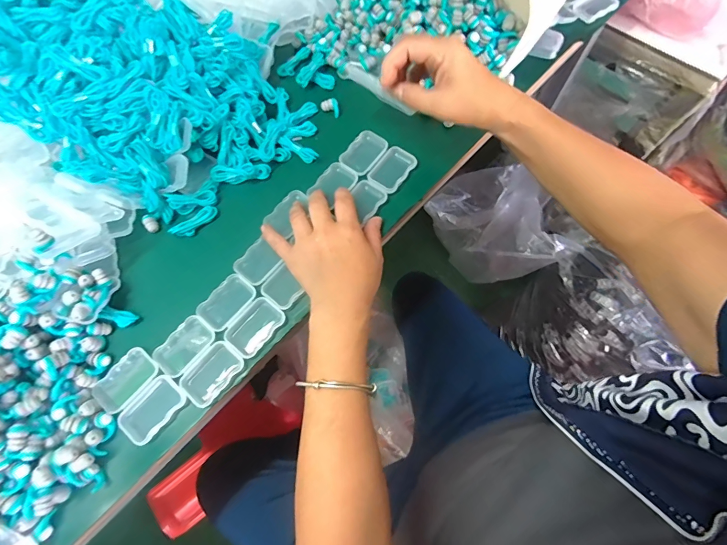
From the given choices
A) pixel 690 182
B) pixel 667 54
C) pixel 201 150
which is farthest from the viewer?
pixel 690 182

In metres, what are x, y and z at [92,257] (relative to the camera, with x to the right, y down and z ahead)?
(-0.262, -0.014, 0.365)

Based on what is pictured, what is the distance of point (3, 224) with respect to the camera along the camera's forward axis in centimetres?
37.2

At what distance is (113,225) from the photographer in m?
0.392

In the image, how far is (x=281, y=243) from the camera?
0.364 meters

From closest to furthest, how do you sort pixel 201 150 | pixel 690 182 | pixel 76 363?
pixel 76 363 < pixel 201 150 < pixel 690 182

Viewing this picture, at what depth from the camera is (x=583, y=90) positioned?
2.373 ft

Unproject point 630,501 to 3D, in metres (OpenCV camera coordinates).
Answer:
(0.160, 0.137, 0.226)

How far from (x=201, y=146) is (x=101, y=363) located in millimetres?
244

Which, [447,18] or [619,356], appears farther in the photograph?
[619,356]

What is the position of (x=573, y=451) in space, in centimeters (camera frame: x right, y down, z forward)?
(16.5, 14.0, 29.6)

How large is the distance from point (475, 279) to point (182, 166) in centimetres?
82.9

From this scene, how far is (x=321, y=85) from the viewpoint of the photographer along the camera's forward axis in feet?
1.566

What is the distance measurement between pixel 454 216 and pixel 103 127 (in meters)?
0.837

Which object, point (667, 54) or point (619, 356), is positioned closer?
point (667, 54)

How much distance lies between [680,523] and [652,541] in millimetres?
17

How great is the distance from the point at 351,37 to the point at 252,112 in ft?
0.571

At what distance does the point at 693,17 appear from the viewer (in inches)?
21.77

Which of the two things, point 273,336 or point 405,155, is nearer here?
point 273,336

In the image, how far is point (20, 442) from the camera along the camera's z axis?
0.988 feet

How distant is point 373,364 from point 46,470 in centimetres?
47.6

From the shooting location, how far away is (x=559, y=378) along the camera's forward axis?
0.918 meters

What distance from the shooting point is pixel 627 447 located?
25.9 centimetres
